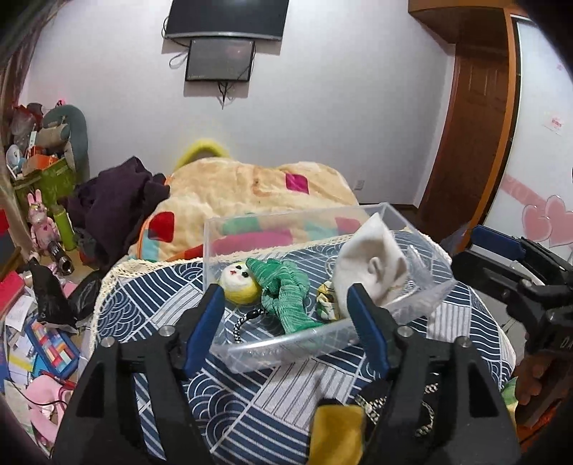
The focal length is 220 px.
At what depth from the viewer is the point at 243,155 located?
1.441 m

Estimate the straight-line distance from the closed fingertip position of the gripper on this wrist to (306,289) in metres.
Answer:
0.079

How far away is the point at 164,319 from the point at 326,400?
190mm

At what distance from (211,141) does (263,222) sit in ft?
4.215

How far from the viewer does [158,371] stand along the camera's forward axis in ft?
0.165

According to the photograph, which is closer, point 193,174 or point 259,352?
point 259,352

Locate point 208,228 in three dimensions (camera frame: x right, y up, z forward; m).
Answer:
(-0.086, 0.003, 0.232)

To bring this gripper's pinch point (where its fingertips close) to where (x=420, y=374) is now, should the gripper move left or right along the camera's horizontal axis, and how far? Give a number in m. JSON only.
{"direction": "right", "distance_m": 0.043}

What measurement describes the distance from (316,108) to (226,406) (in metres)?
1.627

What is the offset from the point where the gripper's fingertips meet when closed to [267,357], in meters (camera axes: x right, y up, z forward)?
(-0.015, -0.066, 0.025)

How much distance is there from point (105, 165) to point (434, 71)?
2.964 m

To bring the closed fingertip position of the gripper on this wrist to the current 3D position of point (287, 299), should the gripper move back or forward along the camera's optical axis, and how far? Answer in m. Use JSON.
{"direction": "forward", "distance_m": 0.059}

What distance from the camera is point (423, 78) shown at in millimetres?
1373

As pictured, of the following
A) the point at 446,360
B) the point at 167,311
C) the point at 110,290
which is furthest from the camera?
the point at 110,290

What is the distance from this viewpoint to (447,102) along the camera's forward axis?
4.931 ft

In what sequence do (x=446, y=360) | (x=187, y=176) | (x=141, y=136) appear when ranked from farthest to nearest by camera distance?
(x=141, y=136) > (x=187, y=176) > (x=446, y=360)

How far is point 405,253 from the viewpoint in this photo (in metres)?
0.271

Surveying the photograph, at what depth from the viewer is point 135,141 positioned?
112.7 centimetres

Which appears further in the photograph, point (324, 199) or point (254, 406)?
point (324, 199)

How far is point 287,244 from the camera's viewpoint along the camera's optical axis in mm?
307

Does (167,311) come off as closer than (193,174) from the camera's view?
Yes

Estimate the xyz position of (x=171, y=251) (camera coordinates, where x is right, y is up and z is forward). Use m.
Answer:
(-0.288, -0.051, 0.497)

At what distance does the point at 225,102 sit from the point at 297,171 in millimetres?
840

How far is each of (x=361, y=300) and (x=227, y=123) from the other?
1462 millimetres

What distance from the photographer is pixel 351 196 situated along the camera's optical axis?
826 mm

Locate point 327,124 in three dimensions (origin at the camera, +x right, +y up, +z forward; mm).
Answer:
(297, 791, 1471)

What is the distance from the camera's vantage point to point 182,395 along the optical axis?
4.6cm
